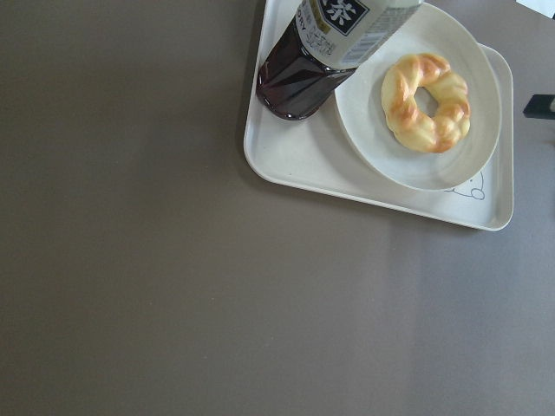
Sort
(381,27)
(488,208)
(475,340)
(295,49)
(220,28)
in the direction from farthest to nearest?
(488,208) > (475,340) > (220,28) > (295,49) > (381,27)

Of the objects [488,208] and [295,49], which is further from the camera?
[488,208]

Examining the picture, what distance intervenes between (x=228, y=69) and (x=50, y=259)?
0.721 ft

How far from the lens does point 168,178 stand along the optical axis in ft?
1.107

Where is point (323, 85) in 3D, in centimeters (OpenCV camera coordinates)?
(3.5, -9.8, 31.5)

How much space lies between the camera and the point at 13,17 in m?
0.321

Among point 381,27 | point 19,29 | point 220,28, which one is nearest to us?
point 381,27

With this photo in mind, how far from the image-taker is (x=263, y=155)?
0.367 meters

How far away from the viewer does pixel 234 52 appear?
14.86 inches

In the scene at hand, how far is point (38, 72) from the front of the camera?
32.0 centimetres

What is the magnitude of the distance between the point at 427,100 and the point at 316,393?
12.69 inches

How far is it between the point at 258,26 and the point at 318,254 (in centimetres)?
22.7

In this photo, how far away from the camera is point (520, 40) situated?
0.516m

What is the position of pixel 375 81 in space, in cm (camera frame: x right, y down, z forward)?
(10.3, -13.7, 42.8)

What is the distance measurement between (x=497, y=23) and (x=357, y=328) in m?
0.423

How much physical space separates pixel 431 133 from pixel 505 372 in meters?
0.257

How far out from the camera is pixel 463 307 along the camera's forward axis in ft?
1.345

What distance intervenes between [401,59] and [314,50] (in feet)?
0.575

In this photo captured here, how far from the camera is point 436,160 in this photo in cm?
43.3

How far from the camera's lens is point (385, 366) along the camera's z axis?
0.370 metres

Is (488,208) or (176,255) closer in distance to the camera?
(176,255)

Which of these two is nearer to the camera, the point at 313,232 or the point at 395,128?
the point at 313,232

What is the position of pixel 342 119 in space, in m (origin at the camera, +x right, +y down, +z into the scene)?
(0.062, -0.088, 0.388)
